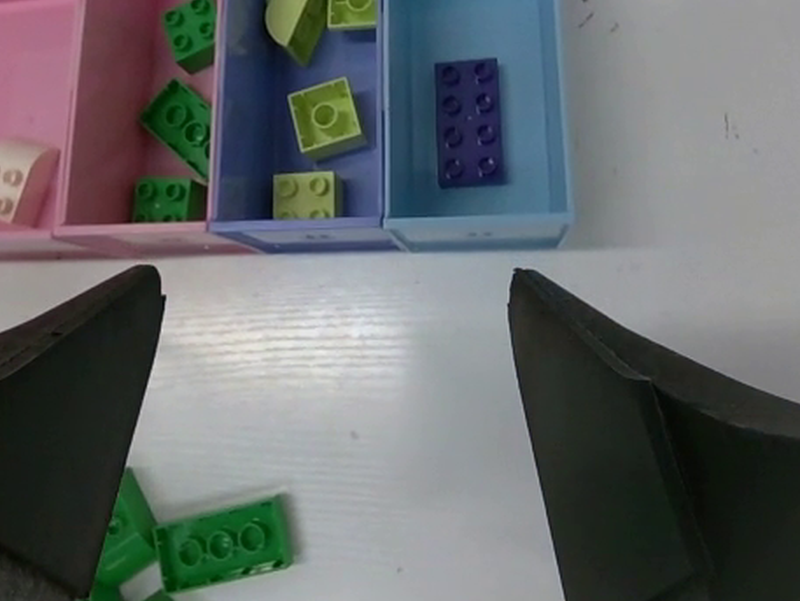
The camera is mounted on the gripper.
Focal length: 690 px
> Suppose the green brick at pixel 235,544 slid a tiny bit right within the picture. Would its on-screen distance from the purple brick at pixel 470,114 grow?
No
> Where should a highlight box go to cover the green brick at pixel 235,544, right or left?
Left
